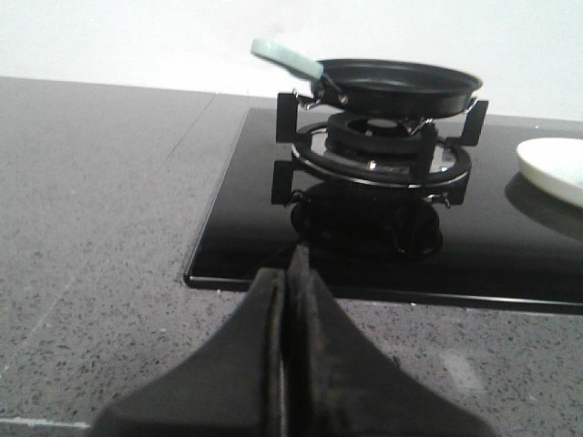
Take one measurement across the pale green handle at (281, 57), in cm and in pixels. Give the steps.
Physical span ≈ 6.1 cm
Opposite edges: (251, 43), (320, 76)
Span in pixels = √((320 − 251)² + (76 − 43)²) = 76 px
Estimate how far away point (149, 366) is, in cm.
19.2
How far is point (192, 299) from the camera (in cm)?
23.5
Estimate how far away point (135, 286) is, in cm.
24.1
